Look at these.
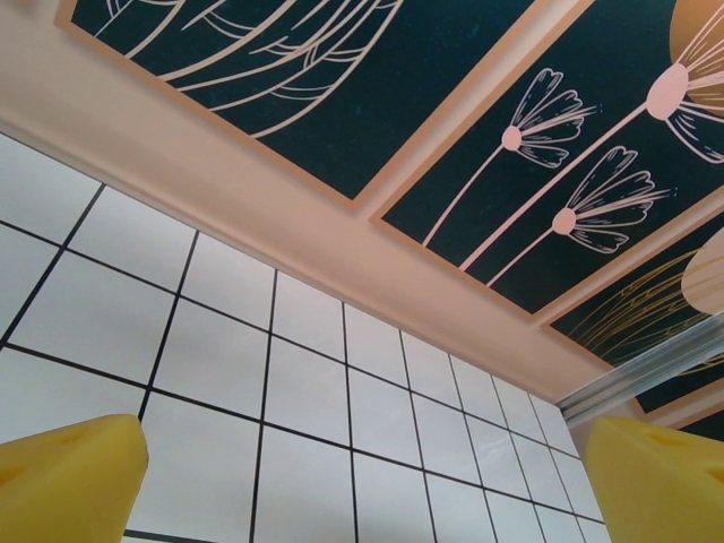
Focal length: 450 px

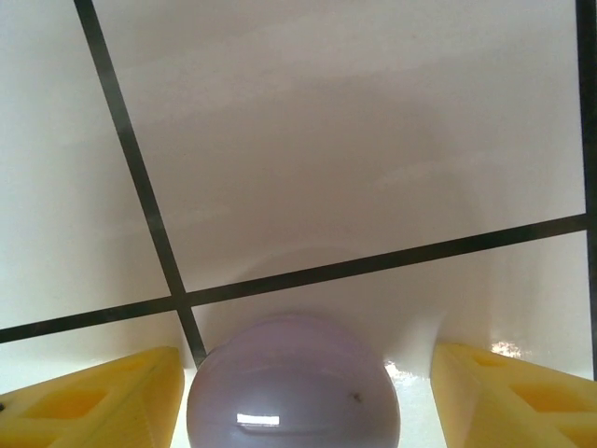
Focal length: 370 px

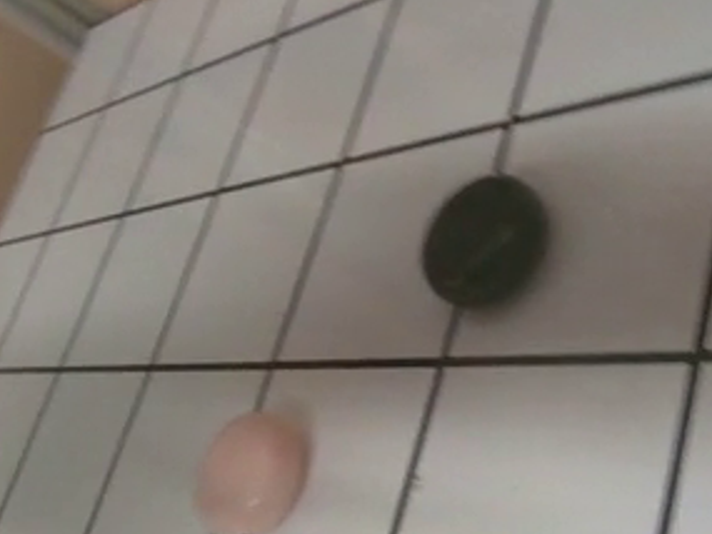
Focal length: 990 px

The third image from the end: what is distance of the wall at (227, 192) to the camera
Depth: 0.502m.
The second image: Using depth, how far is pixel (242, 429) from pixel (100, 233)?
Looks like 0.057m.
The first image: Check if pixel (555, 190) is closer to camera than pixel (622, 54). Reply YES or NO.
NO
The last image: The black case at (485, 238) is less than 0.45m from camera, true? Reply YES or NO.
YES
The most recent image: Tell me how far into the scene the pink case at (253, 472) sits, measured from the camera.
0.365m or so.
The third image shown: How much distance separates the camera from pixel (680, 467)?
The camera is 0.259m from pixel (680, 467).
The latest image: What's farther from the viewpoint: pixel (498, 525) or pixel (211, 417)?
Pixel (211, 417) is farther.
